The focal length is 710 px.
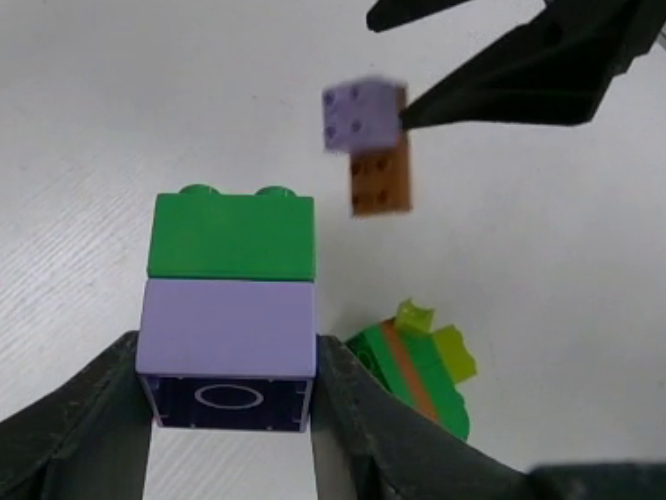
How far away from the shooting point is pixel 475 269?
18.77 inches

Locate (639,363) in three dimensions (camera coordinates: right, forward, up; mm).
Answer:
(210, 509, -79)

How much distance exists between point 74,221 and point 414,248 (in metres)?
0.212

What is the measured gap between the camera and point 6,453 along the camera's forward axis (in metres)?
0.080

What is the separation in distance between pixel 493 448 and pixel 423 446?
1.191 ft

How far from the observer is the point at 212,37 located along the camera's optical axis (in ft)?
1.499

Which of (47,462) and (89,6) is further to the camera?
(89,6)

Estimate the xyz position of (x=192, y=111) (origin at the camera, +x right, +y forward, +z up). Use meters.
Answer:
(-0.086, 0.427, 0.085)

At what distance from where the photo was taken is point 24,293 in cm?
33.9

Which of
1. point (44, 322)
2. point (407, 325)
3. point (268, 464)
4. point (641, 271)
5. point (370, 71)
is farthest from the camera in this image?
point (641, 271)

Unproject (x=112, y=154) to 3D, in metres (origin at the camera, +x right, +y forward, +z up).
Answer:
(-0.125, 0.391, 0.054)

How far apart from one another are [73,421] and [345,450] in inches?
1.46

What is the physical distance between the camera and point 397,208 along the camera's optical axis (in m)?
0.343

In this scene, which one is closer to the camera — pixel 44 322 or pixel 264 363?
pixel 264 363

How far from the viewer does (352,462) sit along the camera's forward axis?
0.080 metres

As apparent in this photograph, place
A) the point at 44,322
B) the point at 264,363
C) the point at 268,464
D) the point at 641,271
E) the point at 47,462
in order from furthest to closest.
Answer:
the point at 641,271
the point at 268,464
the point at 44,322
the point at 264,363
the point at 47,462

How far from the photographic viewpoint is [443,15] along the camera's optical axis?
1.860ft

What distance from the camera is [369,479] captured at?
75 mm

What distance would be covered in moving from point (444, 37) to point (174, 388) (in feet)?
1.581

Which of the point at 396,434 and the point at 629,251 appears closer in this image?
the point at 396,434

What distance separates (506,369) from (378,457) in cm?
39.1

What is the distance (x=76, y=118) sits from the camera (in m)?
0.391

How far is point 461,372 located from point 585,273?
0.168 metres
